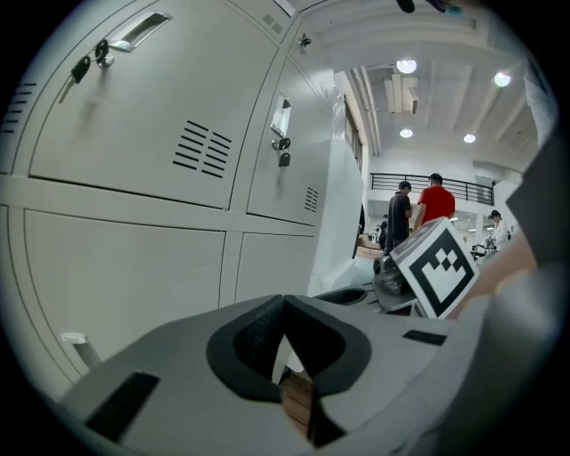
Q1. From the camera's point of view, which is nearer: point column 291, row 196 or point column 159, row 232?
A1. point column 159, row 232

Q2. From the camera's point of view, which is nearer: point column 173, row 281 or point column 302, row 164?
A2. point column 173, row 281

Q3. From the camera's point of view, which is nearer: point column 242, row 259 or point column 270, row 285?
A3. point column 242, row 259

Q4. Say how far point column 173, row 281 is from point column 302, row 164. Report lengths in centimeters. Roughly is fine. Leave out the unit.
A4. 33

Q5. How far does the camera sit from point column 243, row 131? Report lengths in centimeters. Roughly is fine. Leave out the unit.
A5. 18

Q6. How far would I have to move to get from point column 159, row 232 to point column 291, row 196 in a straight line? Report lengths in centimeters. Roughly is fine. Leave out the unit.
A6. 24

